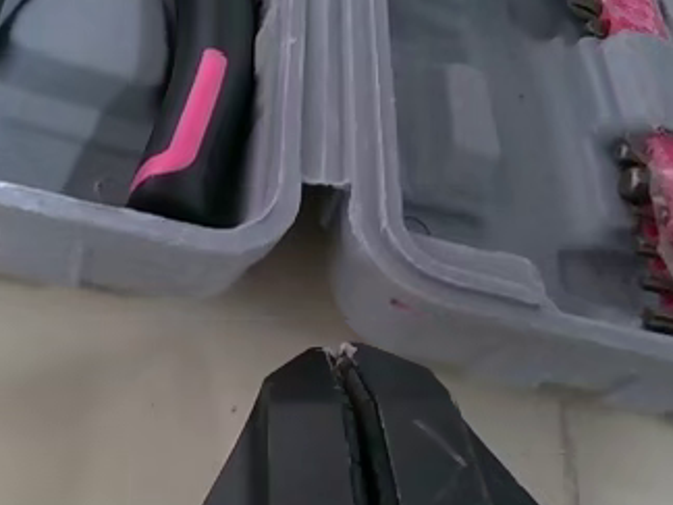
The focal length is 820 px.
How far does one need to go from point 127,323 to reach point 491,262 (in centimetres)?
5.4

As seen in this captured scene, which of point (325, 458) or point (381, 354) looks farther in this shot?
point (381, 354)

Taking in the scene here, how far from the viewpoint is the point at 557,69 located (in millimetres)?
187

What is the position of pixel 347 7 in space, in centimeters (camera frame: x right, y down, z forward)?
(0.2, -4.2, 14.4)

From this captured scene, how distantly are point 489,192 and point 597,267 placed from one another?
25 mm

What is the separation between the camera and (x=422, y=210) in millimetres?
146

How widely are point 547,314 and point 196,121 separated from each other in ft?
0.196

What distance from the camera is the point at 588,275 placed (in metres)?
0.156

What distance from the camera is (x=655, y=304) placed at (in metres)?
0.158

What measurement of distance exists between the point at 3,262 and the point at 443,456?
0.069 m

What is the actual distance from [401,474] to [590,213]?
0.365 feet

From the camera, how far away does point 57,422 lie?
108 millimetres

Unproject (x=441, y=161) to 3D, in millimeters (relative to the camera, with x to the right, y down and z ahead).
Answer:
(19, -16, 151)

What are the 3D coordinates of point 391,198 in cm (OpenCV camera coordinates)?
(0.8, -0.8, 12.0)

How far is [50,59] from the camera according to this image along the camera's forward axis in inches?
4.99

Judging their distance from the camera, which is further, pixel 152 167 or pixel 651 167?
pixel 651 167

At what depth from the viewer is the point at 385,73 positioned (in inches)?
5.37

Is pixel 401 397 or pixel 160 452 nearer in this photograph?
pixel 401 397

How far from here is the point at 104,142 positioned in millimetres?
128

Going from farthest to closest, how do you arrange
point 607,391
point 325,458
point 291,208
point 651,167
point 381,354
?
point 651,167
point 607,391
point 291,208
point 381,354
point 325,458

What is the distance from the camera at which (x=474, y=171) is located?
15.3 cm

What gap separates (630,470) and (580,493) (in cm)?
1.3

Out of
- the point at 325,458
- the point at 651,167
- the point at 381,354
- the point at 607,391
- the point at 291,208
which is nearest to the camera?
the point at 325,458
